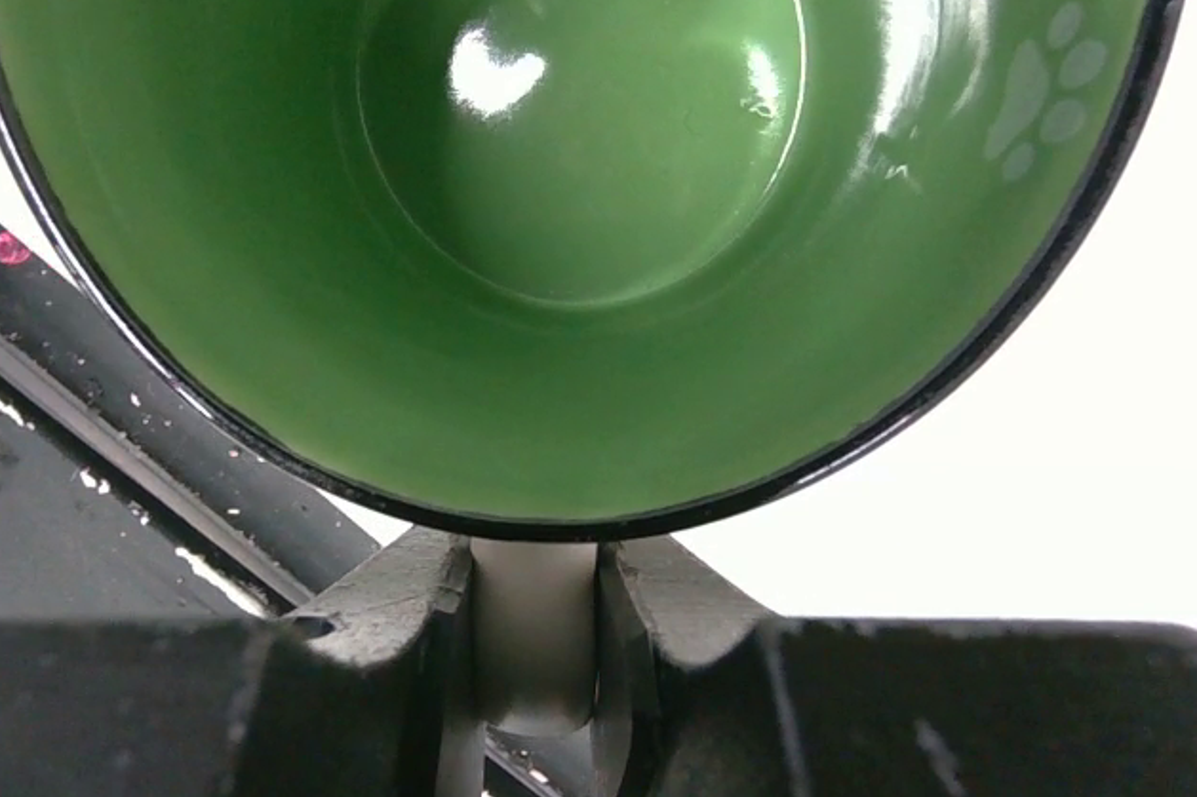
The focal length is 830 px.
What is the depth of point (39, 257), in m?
0.220
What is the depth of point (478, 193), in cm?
13.9
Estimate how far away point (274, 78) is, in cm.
11.3
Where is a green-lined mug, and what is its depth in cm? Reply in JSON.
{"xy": [564, 208], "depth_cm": 14.1}
